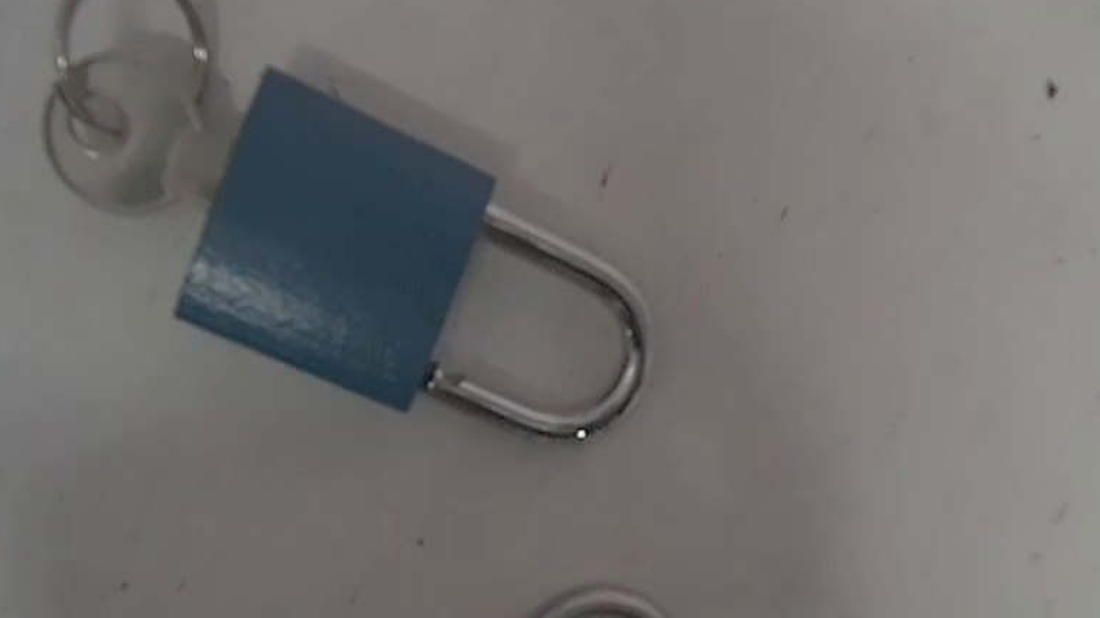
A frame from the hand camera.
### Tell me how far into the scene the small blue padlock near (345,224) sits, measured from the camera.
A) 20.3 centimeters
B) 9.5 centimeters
B)

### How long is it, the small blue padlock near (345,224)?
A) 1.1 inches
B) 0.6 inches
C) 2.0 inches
C)

